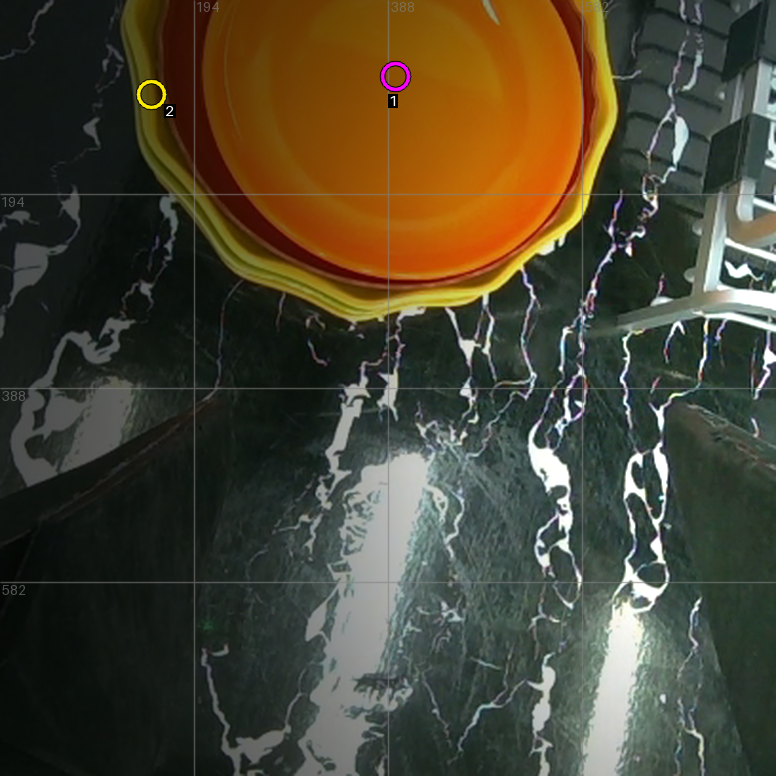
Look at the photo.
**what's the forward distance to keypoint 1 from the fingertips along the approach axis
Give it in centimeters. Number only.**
18.6

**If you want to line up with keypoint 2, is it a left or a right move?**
left

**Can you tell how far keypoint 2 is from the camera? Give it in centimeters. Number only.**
26.6

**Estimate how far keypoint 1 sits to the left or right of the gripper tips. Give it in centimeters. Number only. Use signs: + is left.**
2.7

